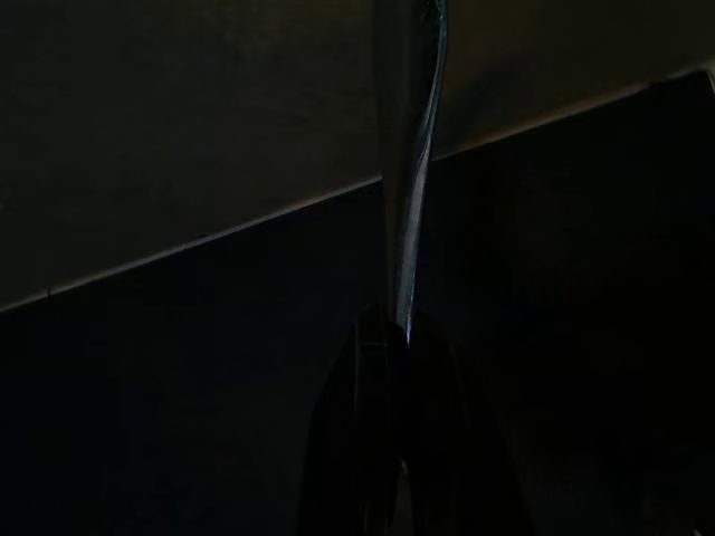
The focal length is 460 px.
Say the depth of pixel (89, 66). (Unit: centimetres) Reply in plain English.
In camera coordinates, pixel (89, 66) has a depth of 26.2 cm.
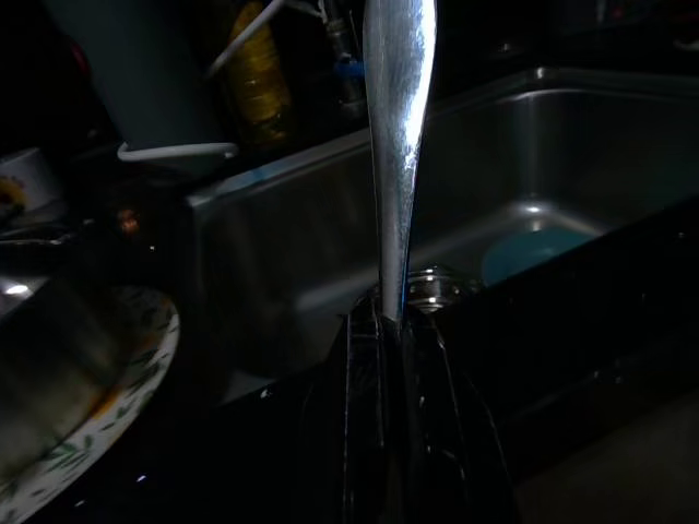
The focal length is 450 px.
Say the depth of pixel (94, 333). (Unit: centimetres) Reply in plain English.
In camera coordinates, pixel (94, 333) has a depth of 21.5 cm.
